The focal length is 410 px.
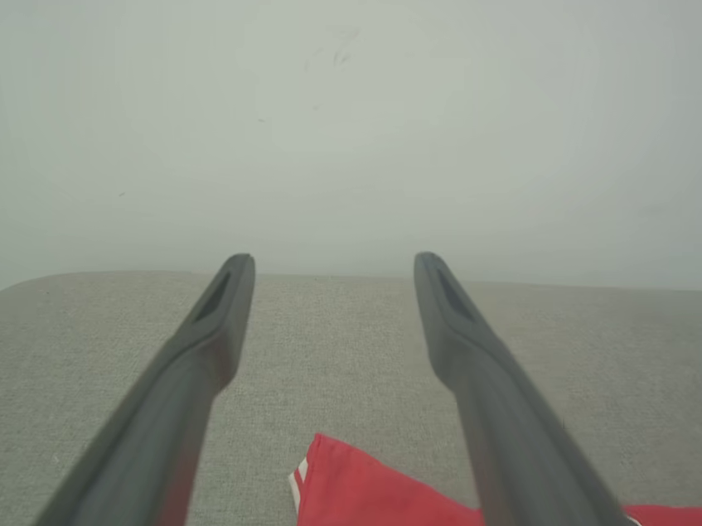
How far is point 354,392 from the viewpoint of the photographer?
326mm

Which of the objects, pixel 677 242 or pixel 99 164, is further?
pixel 677 242

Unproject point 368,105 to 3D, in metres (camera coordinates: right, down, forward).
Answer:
(0.024, -0.223, 0.565)

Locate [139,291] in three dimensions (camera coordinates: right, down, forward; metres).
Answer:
(-0.235, 0.032, 0.452)

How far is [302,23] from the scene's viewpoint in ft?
1.68

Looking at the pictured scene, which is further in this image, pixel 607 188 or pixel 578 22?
pixel 607 188

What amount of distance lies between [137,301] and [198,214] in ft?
0.75

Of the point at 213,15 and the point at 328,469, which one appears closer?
the point at 328,469

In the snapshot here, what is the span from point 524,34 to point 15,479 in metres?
0.69

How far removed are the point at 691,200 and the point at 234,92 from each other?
0.75m

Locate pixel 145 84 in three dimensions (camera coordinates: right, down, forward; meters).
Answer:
(-0.281, -0.245, 0.536)

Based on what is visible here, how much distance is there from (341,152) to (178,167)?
0.24 meters

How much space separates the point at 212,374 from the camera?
0.252ft

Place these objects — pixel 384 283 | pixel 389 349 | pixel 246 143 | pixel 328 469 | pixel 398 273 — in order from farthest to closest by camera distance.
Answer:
1. pixel 398 273
2. pixel 246 143
3. pixel 384 283
4. pixel 389 349
5. pixel 328 469

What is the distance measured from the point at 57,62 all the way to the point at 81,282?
30.6 cm

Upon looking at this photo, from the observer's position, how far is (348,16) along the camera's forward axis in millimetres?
512

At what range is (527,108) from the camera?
0.58 meters

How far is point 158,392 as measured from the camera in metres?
0.07

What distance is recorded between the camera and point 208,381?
75mm

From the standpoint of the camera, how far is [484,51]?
540 millimetres

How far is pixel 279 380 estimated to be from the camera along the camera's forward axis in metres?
0.33

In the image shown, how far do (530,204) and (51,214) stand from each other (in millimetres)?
753

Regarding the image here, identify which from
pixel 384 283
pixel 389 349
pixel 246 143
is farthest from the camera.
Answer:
pixel 246 143
